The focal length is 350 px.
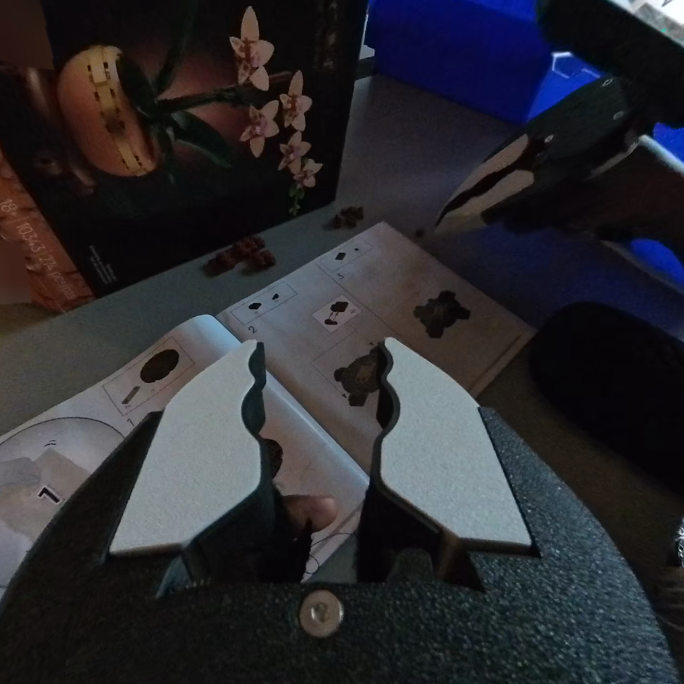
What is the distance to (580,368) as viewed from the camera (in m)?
0.277

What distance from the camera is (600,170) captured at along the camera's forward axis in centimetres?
24.8

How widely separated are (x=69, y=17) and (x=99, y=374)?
0.591ft

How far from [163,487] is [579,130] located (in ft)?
1.055

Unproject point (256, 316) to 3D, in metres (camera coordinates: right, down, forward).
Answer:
(-0.066, -0.018, 0.272)

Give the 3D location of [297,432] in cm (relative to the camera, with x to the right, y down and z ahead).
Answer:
(-2.9, 5.8, 22.1)

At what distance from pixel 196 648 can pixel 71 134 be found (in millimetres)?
238

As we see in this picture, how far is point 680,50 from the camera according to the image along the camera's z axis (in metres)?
0.213

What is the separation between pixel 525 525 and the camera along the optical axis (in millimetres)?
64

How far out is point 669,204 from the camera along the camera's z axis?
27.1 centimetres

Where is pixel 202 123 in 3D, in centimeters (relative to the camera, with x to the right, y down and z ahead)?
(-8.8, -13.5, 22.7)

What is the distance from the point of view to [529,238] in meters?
0.386

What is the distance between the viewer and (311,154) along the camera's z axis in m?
0.304

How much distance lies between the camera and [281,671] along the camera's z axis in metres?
0.041

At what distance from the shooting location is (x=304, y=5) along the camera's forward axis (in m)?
0.224

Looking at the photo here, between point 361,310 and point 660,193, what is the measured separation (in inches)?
8.73

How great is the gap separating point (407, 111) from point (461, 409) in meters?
0.533

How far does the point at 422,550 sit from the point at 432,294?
27.1 centimetres
